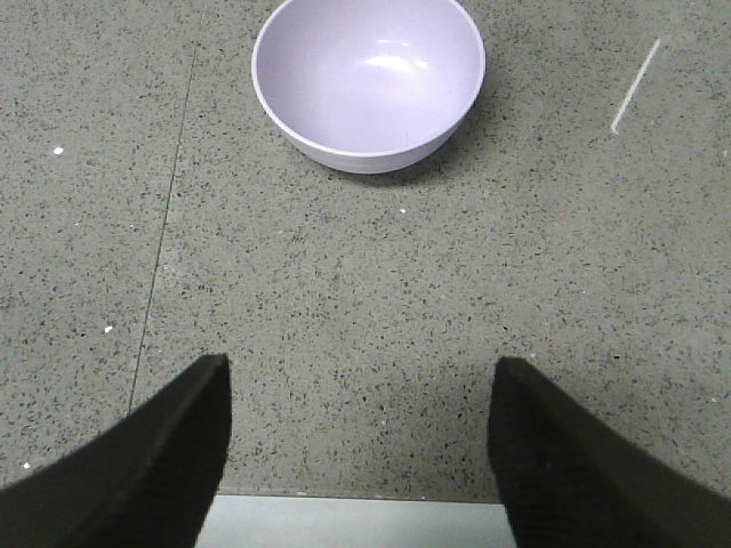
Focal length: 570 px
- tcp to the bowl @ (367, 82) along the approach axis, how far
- 0.289 m
